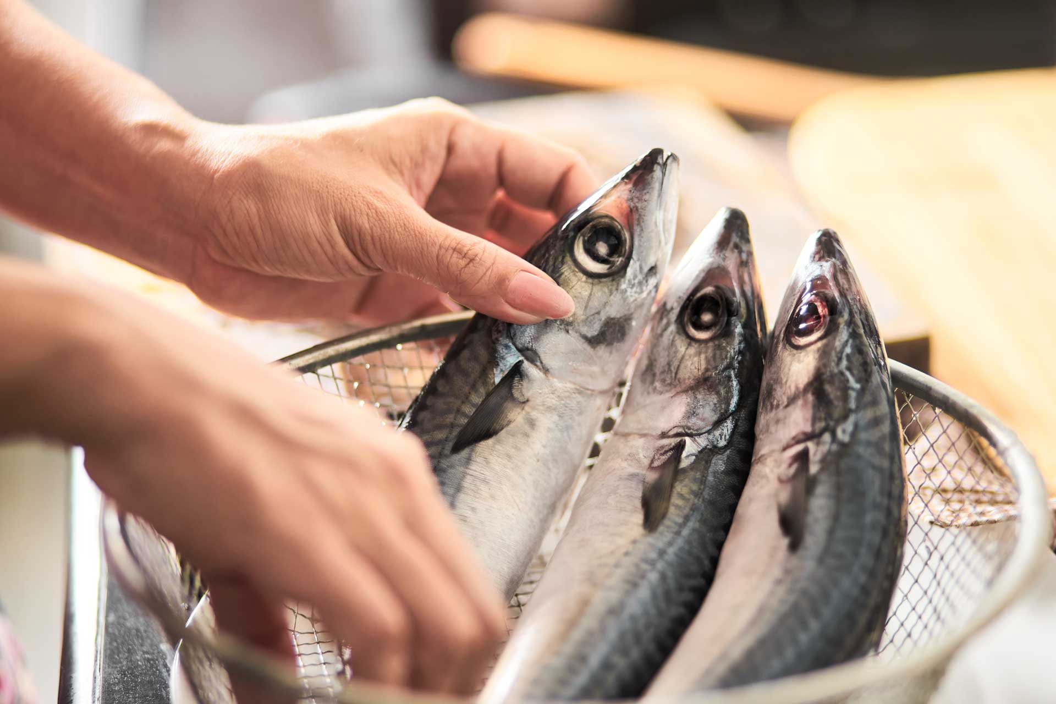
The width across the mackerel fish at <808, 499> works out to 6 centimetres.
